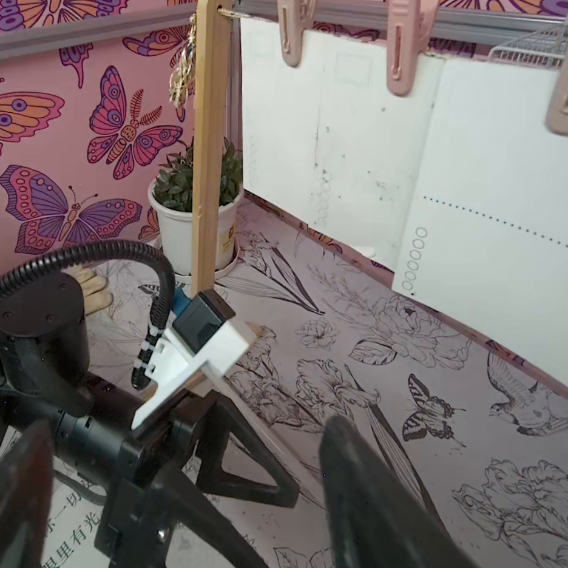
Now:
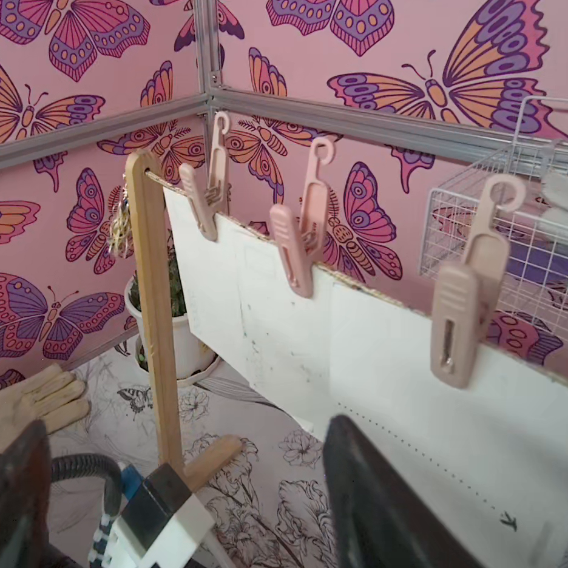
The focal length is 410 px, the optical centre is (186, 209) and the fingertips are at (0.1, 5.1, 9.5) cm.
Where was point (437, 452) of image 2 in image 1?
[525, 217]
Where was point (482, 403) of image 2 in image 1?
out of view
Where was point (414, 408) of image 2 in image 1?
[508, 178]
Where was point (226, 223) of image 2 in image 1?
[316, 37]
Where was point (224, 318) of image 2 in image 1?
[293, 153]
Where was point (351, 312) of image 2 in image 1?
[459, 89]
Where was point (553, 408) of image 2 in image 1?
out of view
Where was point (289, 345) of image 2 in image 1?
[367, 162]
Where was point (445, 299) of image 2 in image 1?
out of view
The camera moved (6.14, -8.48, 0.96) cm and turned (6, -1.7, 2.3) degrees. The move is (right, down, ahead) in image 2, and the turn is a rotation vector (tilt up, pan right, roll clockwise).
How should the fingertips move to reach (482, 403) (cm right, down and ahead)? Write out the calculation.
Match in image 1: out of view, so can't triangulate
Estimated depth ≈ 15.9 cm
Right of the camera ≈ 11.5 cm
Down from the camera ≈ 7.0 cm
Offset = (right, down, depth) − fingertips = (11.5, 7.0, 15.9) − (0.1, 5.1, 9.5) = (11.4, 1.9, 6.4) cm
Would the fingertips close on that exact spot? no
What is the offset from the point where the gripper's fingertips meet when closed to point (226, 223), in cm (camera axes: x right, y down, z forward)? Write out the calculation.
Match in image 1: (316, 37)
Lens distortion: small, but non-square pixels can throw off triangulation
Estimated depth ≈ 25.6 cm
Right of the camera = (x − centre x) × depth / focal length = (226 − 186) × 25.6 / 410 = 2.5 cm
Down from the camera = (y − centre y) × depth / focal length = (223 − 209) × 25.6 / 410 = 0.9 cm
Offset = (right, down, depth) − fingertips = (2.5, 0.9, 25.6) − (0.1, 5.1, 9.5) = (2.4, -4.2, 16.1) cm
Would the fingertips close on that exact spot? no
